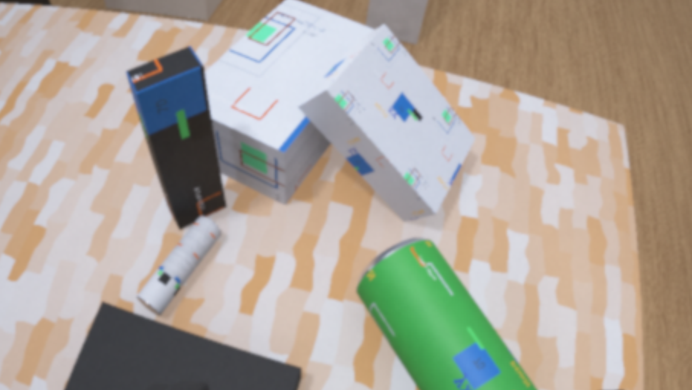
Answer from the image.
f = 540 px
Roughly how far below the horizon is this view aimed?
55 degrees

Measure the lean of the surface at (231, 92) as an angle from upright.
90 degrees

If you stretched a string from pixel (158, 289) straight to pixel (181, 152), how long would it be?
8.0 centimeters

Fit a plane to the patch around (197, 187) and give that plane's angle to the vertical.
0 degrees

